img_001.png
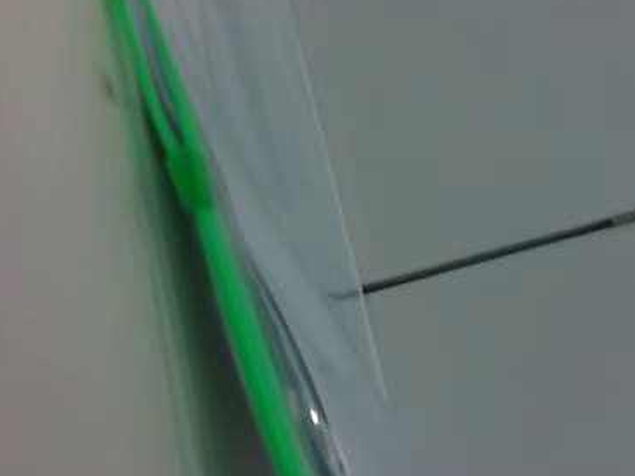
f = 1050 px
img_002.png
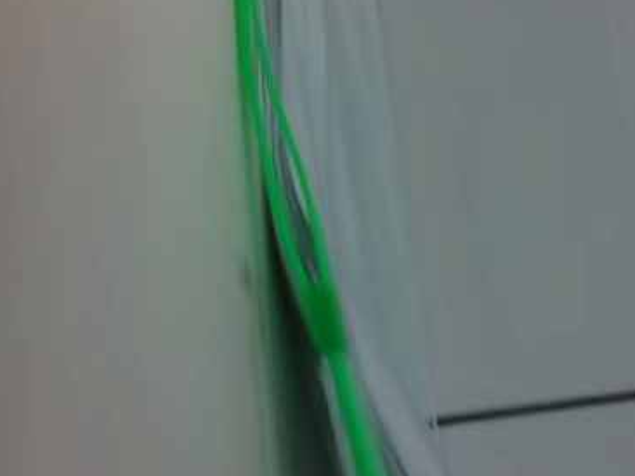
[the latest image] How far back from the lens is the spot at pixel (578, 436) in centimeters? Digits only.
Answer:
45.7
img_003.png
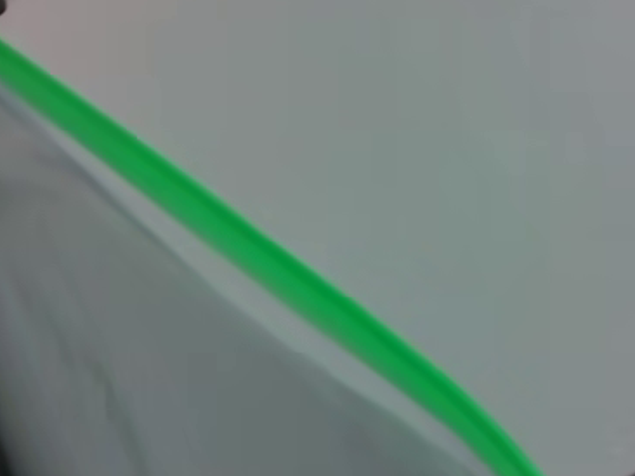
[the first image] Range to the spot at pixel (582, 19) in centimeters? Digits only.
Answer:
48.3
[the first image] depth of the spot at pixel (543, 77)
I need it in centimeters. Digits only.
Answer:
48.4
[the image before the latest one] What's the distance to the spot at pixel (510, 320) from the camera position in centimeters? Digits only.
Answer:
47.6
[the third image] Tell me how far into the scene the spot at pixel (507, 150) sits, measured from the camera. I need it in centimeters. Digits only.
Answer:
47.8
